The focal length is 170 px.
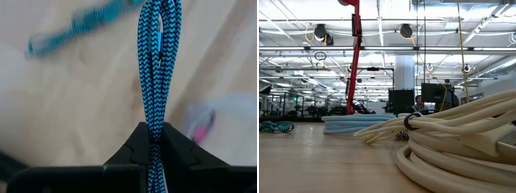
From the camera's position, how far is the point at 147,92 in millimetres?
94

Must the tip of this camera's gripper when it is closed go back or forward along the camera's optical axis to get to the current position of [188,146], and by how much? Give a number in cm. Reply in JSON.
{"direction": "back", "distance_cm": 3.7}

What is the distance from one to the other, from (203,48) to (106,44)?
119 mm

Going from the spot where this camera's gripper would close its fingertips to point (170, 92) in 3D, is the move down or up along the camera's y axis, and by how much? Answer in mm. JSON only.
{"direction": "up", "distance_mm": 24}

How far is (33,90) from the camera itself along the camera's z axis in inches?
8.68

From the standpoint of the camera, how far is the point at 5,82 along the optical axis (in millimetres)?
221

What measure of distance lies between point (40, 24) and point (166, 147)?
212 millimetres

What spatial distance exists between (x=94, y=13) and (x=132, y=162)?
0.645 feet

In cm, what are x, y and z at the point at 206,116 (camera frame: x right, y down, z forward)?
(10.0, 2.6, 21.7)

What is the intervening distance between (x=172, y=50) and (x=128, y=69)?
0.417 feet

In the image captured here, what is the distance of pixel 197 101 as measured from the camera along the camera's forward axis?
21.5 cm

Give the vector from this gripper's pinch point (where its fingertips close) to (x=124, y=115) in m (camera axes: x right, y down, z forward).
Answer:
(-0.020, 0.004, 0.111)

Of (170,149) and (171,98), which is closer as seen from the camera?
(170,149)

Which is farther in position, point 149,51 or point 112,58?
point 112,58

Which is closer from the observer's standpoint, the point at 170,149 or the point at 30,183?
the point at 30,183

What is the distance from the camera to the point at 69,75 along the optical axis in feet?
0.71

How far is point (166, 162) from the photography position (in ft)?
0.27

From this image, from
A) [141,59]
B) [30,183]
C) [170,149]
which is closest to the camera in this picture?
[30,183]

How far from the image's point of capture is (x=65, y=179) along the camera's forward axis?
3.7 centimetres

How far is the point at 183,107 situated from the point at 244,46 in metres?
0.11

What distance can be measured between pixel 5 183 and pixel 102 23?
0.23 metres

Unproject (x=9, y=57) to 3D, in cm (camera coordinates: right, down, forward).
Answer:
(-14.5, -4.8, 21.8)

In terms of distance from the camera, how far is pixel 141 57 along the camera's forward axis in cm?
9.5

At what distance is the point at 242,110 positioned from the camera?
214mm

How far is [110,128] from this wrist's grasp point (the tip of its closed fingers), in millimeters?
122

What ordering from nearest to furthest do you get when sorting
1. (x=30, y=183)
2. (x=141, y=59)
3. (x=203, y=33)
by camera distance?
1. (x=30, y=183)
2. (x=141, y=59)
3. (x=203, y=33)

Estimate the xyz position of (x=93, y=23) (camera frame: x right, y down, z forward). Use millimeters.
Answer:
(-41, -87, 209)
